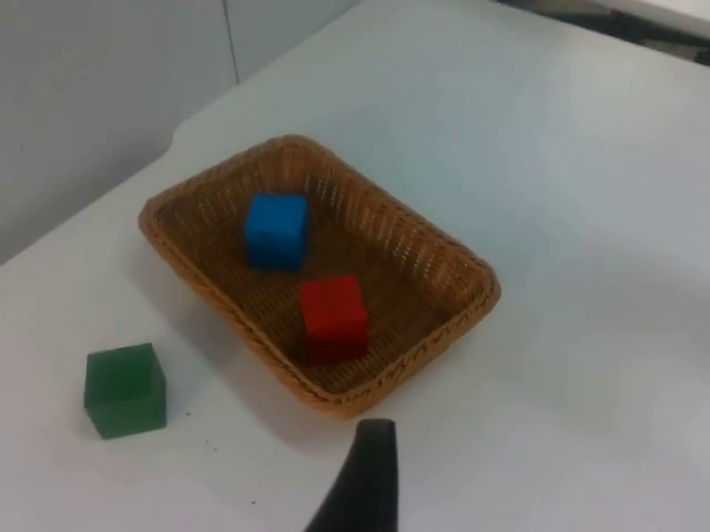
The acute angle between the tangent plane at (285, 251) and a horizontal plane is 87 degrees.
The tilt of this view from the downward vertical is 43 degrees.
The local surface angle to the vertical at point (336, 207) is 18 degrees.
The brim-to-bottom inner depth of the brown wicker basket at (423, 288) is 56 mm.
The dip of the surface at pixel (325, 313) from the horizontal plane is 2 degrees.
